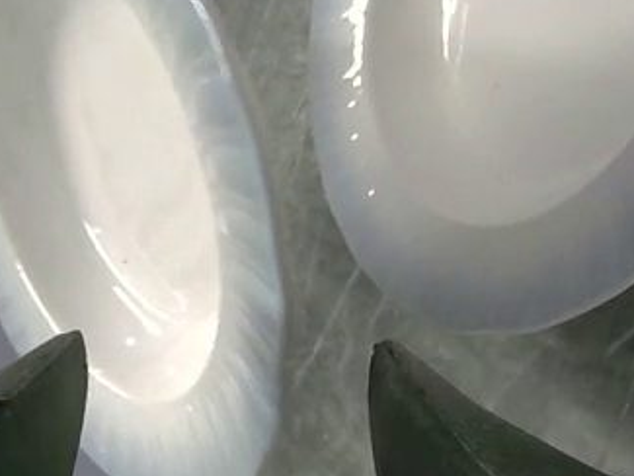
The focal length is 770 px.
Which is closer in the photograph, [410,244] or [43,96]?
[43,96]

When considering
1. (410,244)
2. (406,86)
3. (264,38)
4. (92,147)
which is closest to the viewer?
(92,147)

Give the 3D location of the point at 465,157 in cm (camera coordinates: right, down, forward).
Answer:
(5.0, -2.8, 26.9)

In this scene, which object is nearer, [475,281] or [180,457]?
[180,457]

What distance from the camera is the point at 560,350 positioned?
0.258 metres

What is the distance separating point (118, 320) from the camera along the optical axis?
221 millimetres

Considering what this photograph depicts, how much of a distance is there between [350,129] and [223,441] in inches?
6.31

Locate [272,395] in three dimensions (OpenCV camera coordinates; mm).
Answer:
(-9, 30, 147)

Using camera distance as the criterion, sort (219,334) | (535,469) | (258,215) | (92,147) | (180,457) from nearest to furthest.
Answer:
(535,469) < (258,215) < (219,334) < (180,457) < (92,147)

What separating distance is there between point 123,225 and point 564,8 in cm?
14.9

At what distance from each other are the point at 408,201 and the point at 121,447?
0.125 m

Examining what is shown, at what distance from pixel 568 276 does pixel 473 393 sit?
0.370ft

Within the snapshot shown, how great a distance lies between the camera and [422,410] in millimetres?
104

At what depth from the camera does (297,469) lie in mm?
425

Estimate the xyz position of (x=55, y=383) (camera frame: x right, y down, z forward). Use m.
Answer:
(-0.043, 0.024, 0.121)

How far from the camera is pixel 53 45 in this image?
0.696 ft

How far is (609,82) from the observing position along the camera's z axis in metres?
0.224

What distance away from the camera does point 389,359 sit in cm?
12.9

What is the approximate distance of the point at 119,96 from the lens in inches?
8.02

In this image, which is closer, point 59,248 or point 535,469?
point 535,469

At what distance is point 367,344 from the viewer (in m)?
0.368

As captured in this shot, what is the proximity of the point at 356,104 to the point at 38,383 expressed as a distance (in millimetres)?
208

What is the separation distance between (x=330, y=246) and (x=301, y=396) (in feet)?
0.286
